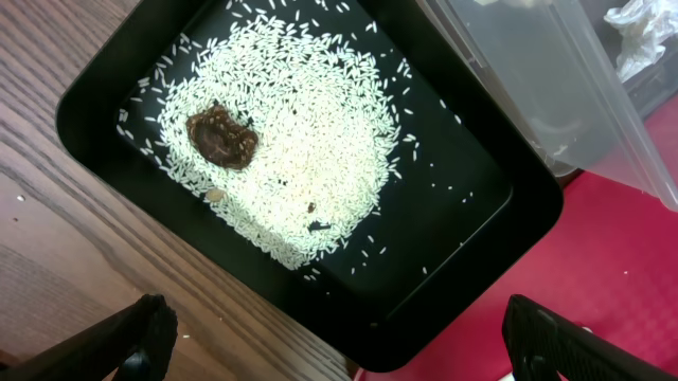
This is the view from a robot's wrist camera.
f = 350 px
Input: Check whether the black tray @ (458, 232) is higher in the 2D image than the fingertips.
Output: yes
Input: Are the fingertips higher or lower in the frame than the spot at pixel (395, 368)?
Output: higher
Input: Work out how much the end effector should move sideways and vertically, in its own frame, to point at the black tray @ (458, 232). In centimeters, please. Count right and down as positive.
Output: [+9.3, +7.5]
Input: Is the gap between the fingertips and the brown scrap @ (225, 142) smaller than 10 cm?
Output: no
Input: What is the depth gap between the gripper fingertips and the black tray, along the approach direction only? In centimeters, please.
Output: 15.8
